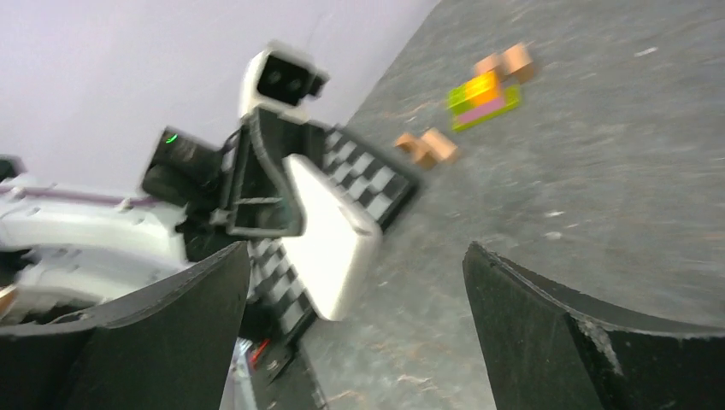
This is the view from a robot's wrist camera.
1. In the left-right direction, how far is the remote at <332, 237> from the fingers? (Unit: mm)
left by 13 millimeters
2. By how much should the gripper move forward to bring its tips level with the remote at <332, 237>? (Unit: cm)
roughly 2.5 centimeters
